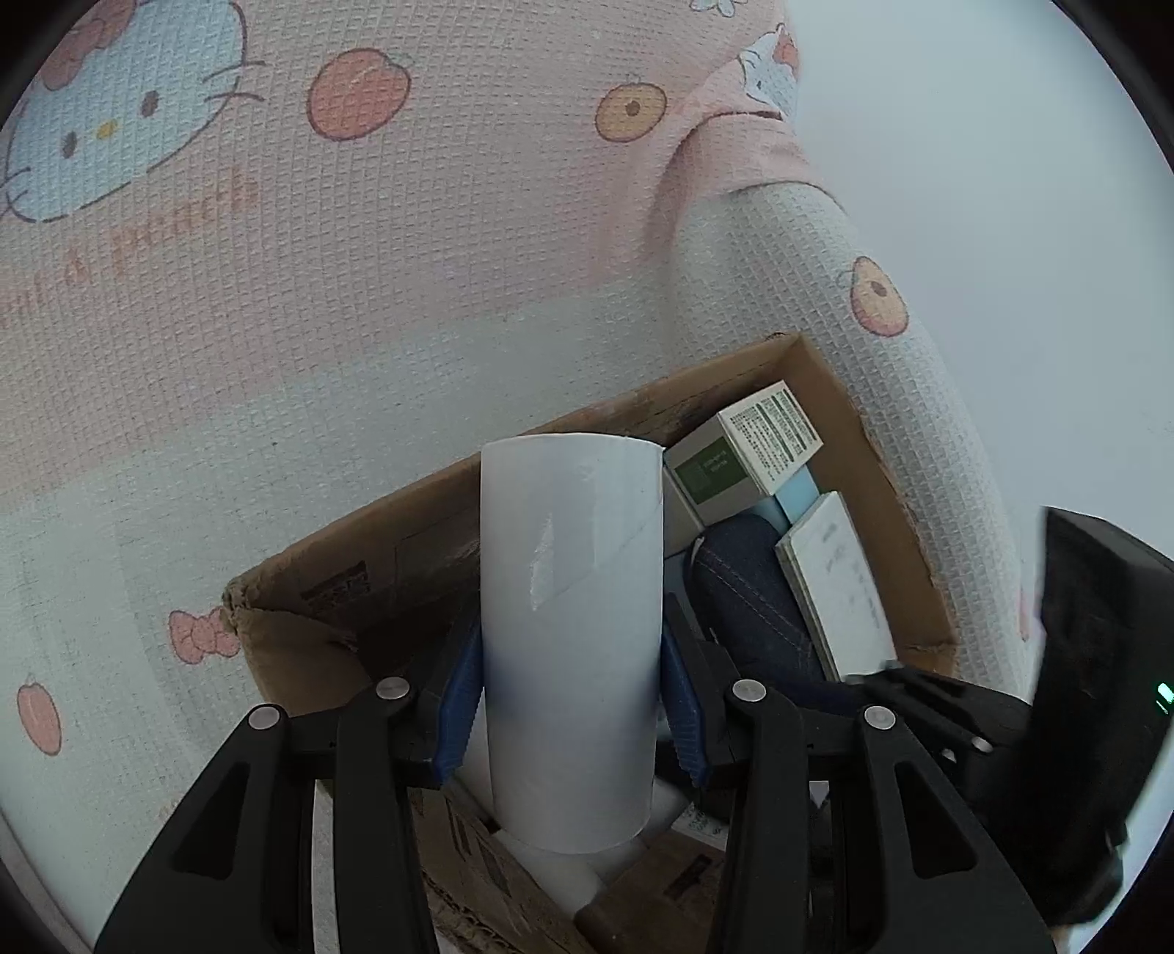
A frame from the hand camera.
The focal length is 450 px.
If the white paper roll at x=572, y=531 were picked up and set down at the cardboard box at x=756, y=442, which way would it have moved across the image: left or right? Right
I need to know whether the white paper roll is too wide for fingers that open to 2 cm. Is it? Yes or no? Yes
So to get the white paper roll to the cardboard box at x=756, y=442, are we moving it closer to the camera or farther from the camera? Farther
